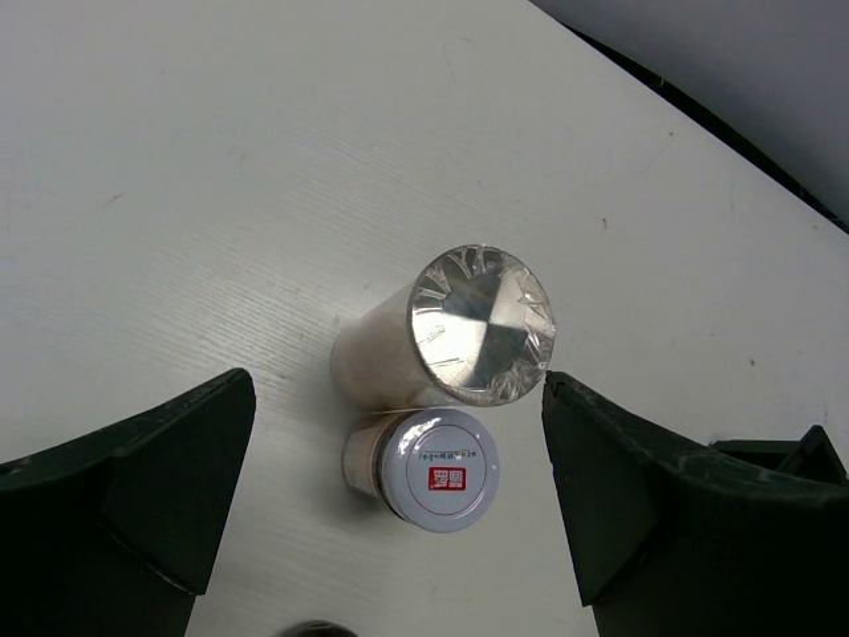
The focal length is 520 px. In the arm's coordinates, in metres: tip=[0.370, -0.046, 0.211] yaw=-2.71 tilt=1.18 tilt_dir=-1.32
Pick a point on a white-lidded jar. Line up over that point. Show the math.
White-lidded jar: at (429, 463)
Spot straight below the gripper: (278, 422)
Error right in the picture ≈ 0.059 m
Error up in the picture ≈ -0.024 m
Picture right, in the arm's axes = (cos(yaw), sin(yaw)) = (cos(-2.71), sin(-2.71)) = (-0.908, -0.418)
Picture up, in the arm's axes = (-sin(yaw), cos(yaw)) = (0.418, -0.908)
Move = error right · picture right + error up · picture up = 0.059 · (-0.908, -0.418) + (-0.024) · (0.418, -0.908) = (-0.064, -0.003) m
Goal = tip + move = (0.370, -0.046) + (-0.064, -0.003) = (0.306, -0.049) m
Distance to move = √((-0.064)² + (-0.003)²) = 0.064 m
Lined up to begin with (within 0.02 m)? 0.064 ≥ 0.02, so no
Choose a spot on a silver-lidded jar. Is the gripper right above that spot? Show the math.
Silver-lidded jar: at (464, 337)
Spot straight below the gripper: (278, 422)
Error right in the picture ≈ 0.047 m
Error up in the picture ≈ 0.027 m
Picture right, in the arm's axes = (cos(yaw), sin(yaw)) = (cos(-2.71), sin(-2.71)) = (-0.908, -0.418)
Picture up, in the arm's axes = (-sin(yaw), cos(yaw)) = (0.418, -0.908)
Move = error right · picture right + error up · picture up = 0.047 · (-0.908, -0.418) + 0.027 · (0.418, -0.908) = (-0.031, -0.044) m
Goal = tip + move = (0.370, -0.046) + (-0.031, -0.044) = (0.339, -0.090) m
Distance to move = √((-0.031)² + (-0.044)²) = 0.054 m
Lined up (within 0.02 m)? 0.054 ≥ 0.02, so no
